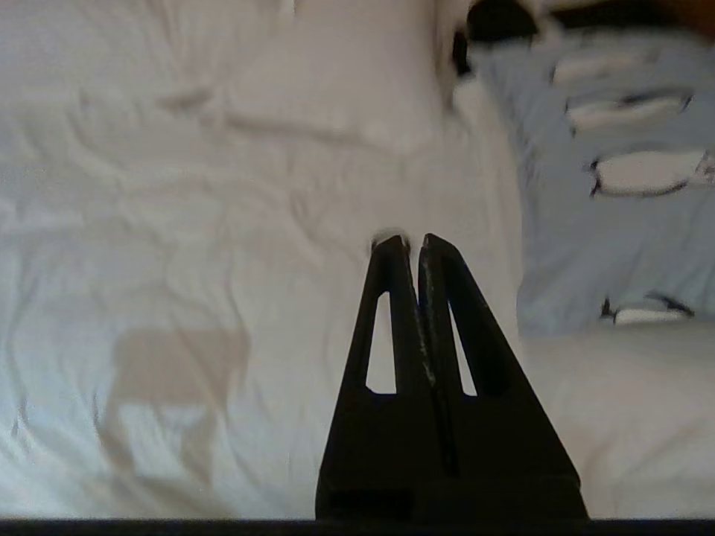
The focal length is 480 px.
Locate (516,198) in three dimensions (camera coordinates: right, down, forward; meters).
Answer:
(0.224, -0.098, 0.665)

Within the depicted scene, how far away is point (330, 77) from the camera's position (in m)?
0.856

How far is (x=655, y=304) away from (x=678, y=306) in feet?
0.060

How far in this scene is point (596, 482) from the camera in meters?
0.418

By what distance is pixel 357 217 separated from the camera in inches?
28.94

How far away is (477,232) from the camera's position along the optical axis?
70.1 cm

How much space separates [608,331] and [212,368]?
1.394 feet

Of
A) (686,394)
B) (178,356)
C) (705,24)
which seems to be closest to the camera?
(686,394)

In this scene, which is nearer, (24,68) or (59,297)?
(59,297)

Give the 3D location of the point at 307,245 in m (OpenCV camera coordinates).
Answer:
(-0.069, -0.032, 0.690)

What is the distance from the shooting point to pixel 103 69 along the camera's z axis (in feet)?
3.206

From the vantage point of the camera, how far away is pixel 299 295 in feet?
2.051

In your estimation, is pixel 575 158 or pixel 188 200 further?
pixel 188 200

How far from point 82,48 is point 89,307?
2.054ft

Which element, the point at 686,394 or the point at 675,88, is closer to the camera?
the point at 686,394

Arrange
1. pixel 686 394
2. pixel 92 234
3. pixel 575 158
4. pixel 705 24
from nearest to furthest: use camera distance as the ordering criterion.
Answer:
pixel 686 394 < pixel 575 158 < pixel 92 234 < pixel 705 24

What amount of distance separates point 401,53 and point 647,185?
0.588m

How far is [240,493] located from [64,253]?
422mm

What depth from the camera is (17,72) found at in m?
0.986

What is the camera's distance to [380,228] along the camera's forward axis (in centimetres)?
71.5

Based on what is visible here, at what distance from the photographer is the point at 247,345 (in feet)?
1.881

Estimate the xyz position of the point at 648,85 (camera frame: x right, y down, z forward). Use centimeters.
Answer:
(32.5, -20.4, 51.9)

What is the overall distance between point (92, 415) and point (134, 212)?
13.15 inches
